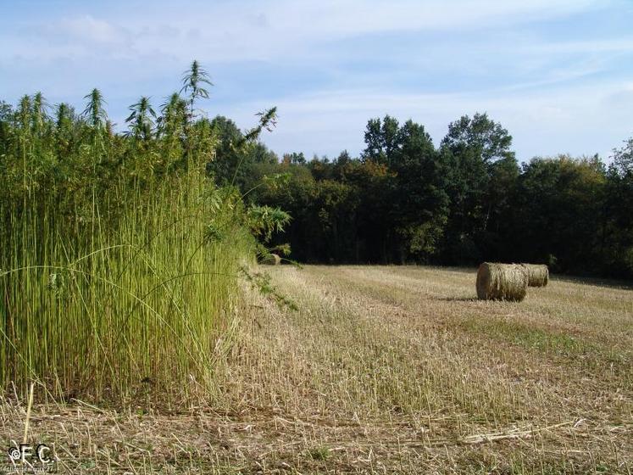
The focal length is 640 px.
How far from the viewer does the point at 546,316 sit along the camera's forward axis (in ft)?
39.7

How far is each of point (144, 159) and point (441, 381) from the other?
11.8ft

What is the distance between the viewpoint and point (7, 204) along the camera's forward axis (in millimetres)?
5738

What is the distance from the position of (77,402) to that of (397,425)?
2.72 m

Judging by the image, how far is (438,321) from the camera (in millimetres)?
10938

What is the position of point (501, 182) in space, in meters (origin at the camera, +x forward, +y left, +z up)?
(35.75, -10.38, 3.07)

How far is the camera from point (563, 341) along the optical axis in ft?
29.7

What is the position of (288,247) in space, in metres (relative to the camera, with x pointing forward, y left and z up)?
(7.28, 0.32, -0.11)

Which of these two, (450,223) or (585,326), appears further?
(450,223)

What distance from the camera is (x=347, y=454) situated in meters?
4.28

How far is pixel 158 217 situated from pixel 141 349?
4.21ft

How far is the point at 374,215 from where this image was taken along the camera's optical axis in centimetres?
3756

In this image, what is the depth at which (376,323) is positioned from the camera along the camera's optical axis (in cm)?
1002

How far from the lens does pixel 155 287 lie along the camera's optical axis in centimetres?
566

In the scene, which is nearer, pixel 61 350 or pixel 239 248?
pixel 61 350

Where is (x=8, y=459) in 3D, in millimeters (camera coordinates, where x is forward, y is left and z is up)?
(4172, 2022, -1452)

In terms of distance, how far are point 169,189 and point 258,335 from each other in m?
2.81

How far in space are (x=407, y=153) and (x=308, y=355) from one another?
3090 centimetres

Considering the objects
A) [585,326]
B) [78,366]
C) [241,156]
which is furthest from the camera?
[585,326]

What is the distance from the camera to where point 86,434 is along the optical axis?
4.63 meters

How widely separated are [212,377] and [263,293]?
2.90ft

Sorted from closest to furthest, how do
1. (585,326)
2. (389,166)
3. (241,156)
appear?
(241,156) < (585,326) < (389,166)

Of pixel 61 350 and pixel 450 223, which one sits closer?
pixel 61 350
